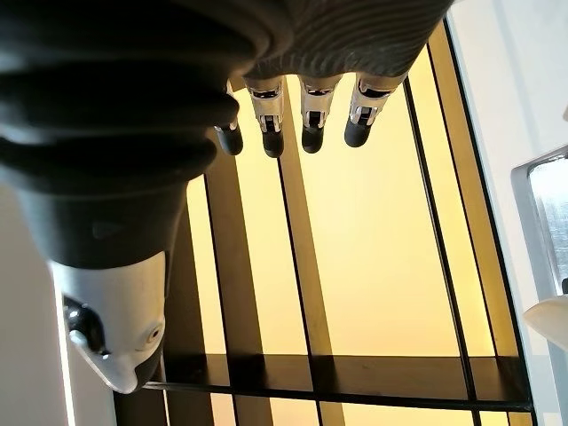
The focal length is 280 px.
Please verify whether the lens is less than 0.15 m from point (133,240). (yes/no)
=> Yes.
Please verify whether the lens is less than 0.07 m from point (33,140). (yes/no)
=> Yes.
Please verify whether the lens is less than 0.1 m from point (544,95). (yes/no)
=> No.
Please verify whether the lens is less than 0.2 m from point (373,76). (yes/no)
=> Yes.
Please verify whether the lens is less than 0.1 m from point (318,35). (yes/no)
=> Yes.
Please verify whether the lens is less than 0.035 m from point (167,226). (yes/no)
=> No.
